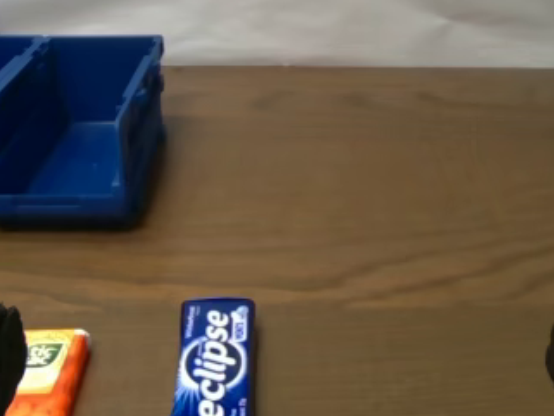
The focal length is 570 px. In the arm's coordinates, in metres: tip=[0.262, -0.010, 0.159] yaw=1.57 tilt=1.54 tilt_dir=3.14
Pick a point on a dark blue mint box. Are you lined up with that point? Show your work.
Dark blue mint box: pixel (213, 404)
Spot straight below the gripper: below the image
Offset right in the image ≈ -0.034 m
Offset up in the image ≈ 0.083 m
Image right, in the arm's axes = (cos(yaw), sin(yaw)) = (cos(1.57), sin(1.57)) = (0.001, 1.000)
Image up, in the arm's axes = (-sin(yaw), cos(yaw)) = (-1.000, 0.001)
Move = offset right × image right + offset up × image up = -0.034 × (0.001, 1.000) + 0.083 × (-1.000, 0.001) = (-0.083, -0.034) m
New position = tip + move = (0.262, -0.010) + (-0.083, -0.034) = (0.179, -0.044) m
Distance to move = √((-0.083)² + (-0.034)²) = 0.090 m
Lined up (within 0.02 m)? 0.090 ≥ 0.02, so no
